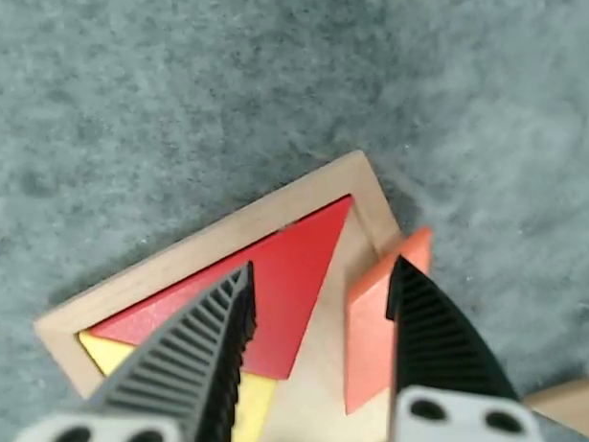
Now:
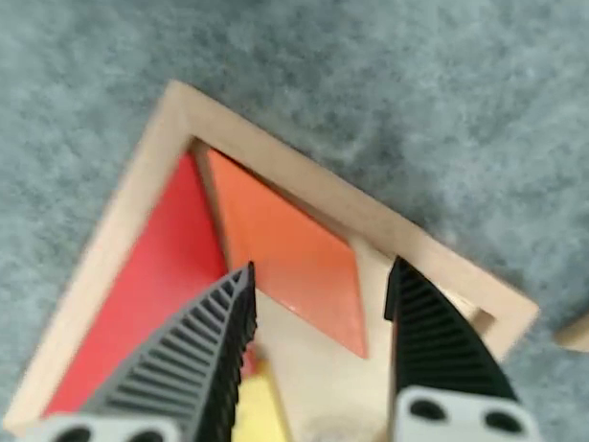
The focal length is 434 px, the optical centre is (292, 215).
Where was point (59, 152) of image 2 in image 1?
[213, 122]
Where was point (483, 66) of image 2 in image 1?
[558, 183]
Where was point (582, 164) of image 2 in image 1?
out of view
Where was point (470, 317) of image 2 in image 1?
hidden
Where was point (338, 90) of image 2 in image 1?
[454, 160]
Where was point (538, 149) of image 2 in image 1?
[568, 255]
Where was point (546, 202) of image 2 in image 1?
[557, 295]
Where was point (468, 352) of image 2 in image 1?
on the gripper
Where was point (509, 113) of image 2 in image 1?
[560, 222]
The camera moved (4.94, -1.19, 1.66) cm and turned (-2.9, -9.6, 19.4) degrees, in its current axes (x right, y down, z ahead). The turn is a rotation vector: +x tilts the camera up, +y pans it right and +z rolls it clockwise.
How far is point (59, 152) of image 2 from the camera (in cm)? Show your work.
In image 1: (213, 122)
Lens distortion: small
Corrected for the turn = (213, 122) rotated by (2.9, 9.6, -19.4) degrees = (255, 121)
Disparity in x = 255 − 59 = 196 px
Pixels from centre = 255 − 292 = -37 px
Depth = (focal length × move right − pixels from centre × move ahead) / disparity = (434 × 4.94 − (-37) × 1.66) / 196 = (2143.96 − (-61.42)) / 196 = 2205.38 / 196 = 11.3 cm
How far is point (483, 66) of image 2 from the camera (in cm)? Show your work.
In image 1: (558, 183)
Lens distortion: small
Corrected for the turn = (558, 183) rotated by (2.9, 9.6, -19.4) degrees = (638, 44)
Disparity in x = 638 − 483 = 155 px
Pixels from centre = 638 − 292 = 346 px
Depth = (focal length × move right − pixels from centre × move ahead) / disparity = (434 × 4.94 − 346 × 1.66) / 155 = (2143.96 − 574.36) / 155 = 1569.6 / 155 = 10.1 cm
